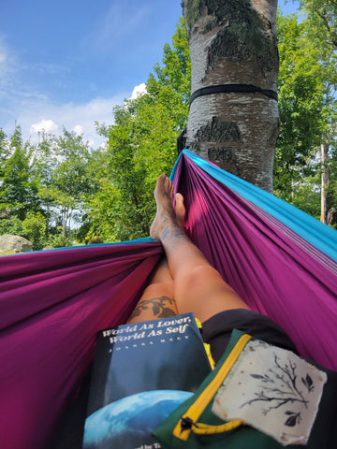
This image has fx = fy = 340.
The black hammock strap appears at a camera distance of 1220 millimeters.
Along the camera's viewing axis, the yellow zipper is 542 millimeters out.
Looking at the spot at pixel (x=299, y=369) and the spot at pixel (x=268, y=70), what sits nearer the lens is the spot at pixel (x=299, y=369).
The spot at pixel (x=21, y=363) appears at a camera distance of 611 millimeters.
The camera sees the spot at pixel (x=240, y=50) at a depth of 1210 millimeters.
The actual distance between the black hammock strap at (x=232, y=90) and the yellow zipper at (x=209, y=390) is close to 1023 millimeters.
